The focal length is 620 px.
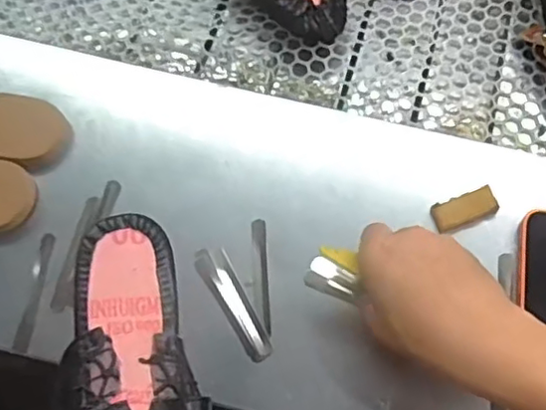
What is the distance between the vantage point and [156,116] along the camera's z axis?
540 millimetres

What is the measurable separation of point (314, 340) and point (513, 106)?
263 millimetres

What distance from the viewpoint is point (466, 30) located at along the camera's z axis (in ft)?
1.781

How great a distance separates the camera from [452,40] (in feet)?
1.781

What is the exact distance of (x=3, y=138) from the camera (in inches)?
21.12

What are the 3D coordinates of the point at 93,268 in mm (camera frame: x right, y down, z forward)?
(-90, 33, 341)

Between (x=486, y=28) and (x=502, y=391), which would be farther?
(x=486, y=28)

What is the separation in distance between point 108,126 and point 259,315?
0.669 feet

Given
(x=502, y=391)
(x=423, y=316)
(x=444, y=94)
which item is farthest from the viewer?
(x=444, y=94)

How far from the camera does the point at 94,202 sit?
1.675ft

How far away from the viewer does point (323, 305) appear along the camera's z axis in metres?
0.457

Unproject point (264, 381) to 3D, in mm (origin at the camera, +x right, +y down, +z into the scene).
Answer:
(-5, 125, 446)

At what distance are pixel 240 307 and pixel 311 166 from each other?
0.123 meters

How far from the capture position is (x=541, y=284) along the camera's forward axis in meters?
0.428

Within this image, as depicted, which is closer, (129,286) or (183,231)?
(129,286)

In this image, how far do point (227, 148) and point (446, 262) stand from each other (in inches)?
8.93

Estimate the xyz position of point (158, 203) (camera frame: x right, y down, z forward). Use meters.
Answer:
(-0.086, -0.001, 0.507)

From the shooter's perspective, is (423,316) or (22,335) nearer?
(423,316)

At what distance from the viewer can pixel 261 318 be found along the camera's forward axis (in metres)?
0.459

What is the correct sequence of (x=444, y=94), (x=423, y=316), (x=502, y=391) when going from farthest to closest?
(x=444, y=94)
(x=423, y=316)
(x=502, y=391)

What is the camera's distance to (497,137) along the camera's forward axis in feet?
1.669

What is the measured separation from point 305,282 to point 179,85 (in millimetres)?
208

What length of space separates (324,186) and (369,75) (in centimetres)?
12.2
